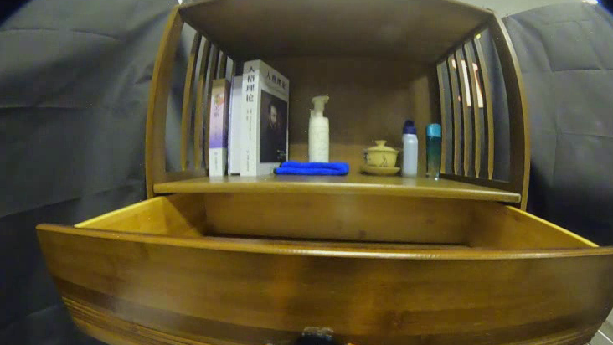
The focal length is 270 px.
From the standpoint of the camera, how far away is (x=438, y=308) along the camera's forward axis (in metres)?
0.12

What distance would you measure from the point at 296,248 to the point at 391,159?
18.35 inches

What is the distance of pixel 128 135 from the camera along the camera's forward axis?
0.88 meters

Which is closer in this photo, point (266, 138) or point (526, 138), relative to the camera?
point (526, 138)

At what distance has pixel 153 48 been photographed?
38.31 inches

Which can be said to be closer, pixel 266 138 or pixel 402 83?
pixel 266 138

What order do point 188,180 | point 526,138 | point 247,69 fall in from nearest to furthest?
point 526,138
point 188,180
point 247,69

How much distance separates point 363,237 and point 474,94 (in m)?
0.40

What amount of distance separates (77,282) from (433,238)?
1.691ft

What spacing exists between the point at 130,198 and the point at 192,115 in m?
0.59

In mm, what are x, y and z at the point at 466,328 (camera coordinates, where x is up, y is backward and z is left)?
(-105, -123, -103)

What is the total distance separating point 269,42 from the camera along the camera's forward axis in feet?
1.94

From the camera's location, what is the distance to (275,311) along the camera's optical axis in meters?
0.14

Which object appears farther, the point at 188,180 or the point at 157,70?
the point at 188,180

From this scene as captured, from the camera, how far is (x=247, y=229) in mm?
468

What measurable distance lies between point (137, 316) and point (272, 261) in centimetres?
12.9

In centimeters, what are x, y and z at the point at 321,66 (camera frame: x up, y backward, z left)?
(33.1, -68.6, -3.8)

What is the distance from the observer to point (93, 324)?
0.16m

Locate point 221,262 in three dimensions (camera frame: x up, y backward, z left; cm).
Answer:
(-5.5, -13.7, 4.7)

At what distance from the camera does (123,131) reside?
86.0cm

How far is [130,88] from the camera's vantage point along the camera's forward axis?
0.88 m

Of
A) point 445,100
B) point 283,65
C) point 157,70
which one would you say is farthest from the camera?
point 283,65
